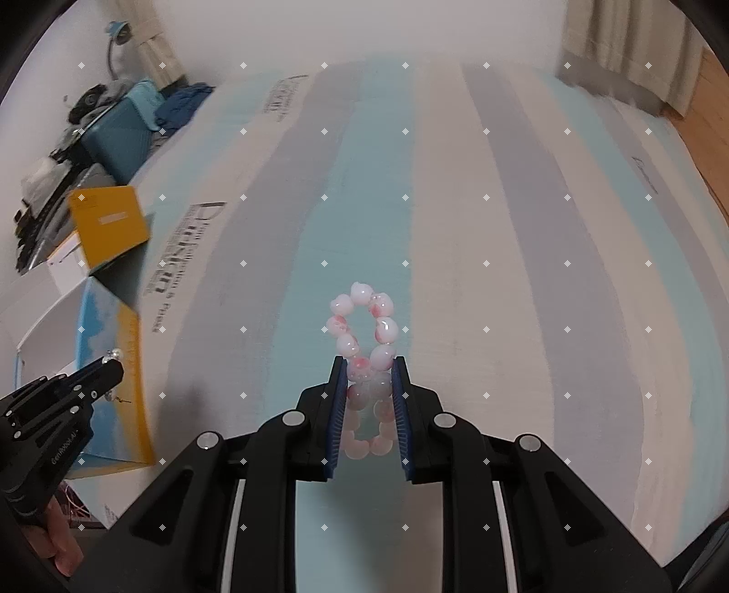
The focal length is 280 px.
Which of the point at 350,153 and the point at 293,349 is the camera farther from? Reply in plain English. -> Looking at the point at 350,153 and the point at 293,349, the one further back is the point at 350,153.
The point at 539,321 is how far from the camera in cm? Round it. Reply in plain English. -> Looking through the camera, the point at 539,321 is about 28cm away.
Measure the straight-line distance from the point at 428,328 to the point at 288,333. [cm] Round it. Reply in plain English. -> The straight-line distance between the point at 428,328 and the point at 288,333 is 15cm.
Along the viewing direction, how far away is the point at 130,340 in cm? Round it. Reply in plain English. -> The point at 130,340 has a depth from the camera of 29cm.
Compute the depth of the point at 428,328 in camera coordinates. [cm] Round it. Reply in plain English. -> The camera sees the point at 428,328 at a depth of 29cm.
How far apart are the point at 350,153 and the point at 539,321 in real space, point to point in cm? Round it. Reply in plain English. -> The point at 350,153 and the point at 539,321 are 41cm apart.
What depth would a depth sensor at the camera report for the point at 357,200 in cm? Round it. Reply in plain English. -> In camera coordinates, the point at 357,200 has a depth of 40cm.
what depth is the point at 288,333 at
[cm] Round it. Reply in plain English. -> The z-distance from the camera to the point at 288,333 is 30cm.
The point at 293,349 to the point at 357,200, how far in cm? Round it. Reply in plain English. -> Straight-line distance, the point at 293,349 to the point at 357,200: 23cm.
